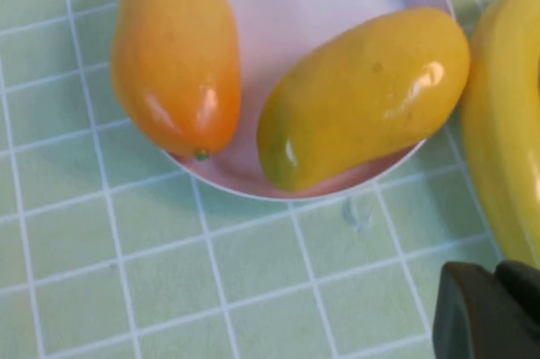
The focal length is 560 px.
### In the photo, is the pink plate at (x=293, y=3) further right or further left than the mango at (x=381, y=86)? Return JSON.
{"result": "left"}

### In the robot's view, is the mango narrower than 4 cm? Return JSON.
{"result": false}

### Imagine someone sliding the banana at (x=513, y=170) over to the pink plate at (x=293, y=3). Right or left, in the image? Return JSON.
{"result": "left"}

